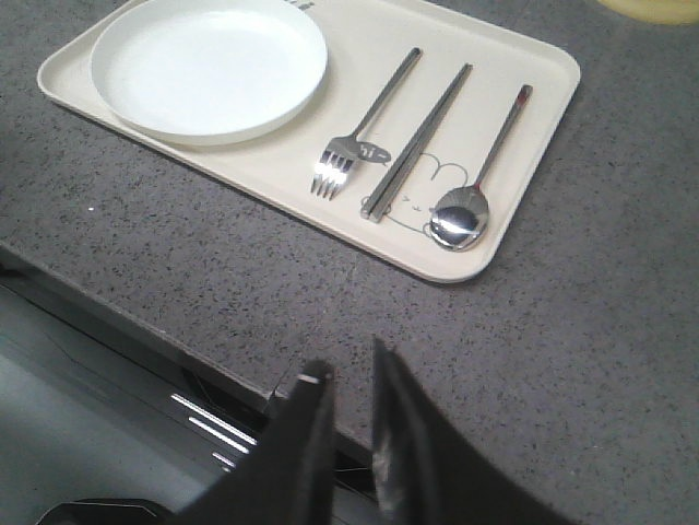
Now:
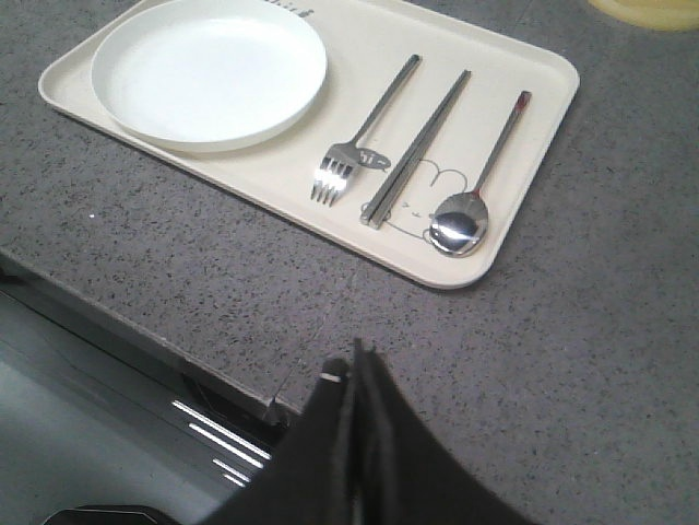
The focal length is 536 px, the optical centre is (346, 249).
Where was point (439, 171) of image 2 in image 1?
[440, 165]
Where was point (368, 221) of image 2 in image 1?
[368, 215]
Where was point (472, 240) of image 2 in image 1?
[472, 234]
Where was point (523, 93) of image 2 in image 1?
[524, 87]
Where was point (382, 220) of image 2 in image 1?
[383, 214]
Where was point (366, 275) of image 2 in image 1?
[366, 268]
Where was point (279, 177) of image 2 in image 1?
[278, 171]
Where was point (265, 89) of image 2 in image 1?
[265, 82]
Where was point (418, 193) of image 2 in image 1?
[419, 186]
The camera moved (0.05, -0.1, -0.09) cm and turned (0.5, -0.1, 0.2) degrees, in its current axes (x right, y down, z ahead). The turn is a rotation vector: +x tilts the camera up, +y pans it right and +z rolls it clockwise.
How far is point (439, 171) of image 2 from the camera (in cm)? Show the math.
In image 1: (440, 165)
Lens distortion: small
Corrected for the turn = (440, 165) rotated by (-0.5, 0.1, -0.2) degrees = (441, 169)
Shift in x = 441 - 439 = 2 px, too small to triangulate
Depth by eye ~ 40.1 cm
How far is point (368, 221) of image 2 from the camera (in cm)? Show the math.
In image 1: (368, 215)
Lens distortion: small
Corrected for the turn = (368, 215) rotated by (-0.5, 0.1, -0.2) degrees = (369, 220)
Shift in x = 369 - 368 = 1 px, too small to triangulate
Depth by eye ~ 36.9 cm
